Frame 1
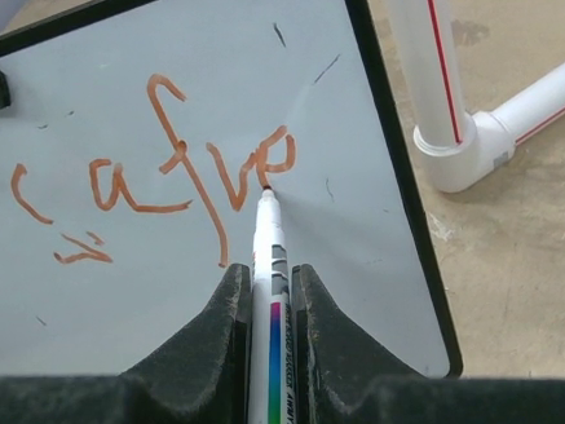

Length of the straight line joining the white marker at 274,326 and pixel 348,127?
0.082 meters

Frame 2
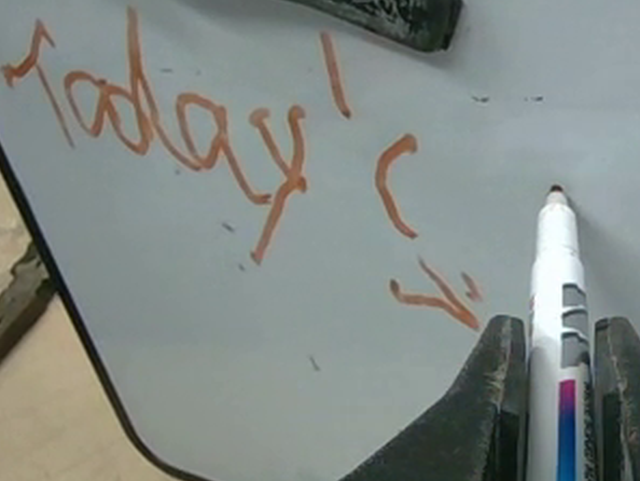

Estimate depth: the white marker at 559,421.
0.118 meters

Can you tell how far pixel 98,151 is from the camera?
0.289 meters

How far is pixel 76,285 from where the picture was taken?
0.338 meters

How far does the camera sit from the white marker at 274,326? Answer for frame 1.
0.121 meters

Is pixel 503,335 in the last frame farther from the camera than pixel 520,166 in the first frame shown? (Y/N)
N

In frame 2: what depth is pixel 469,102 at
0.197 meters

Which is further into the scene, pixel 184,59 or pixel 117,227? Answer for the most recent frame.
Pixel 117,227

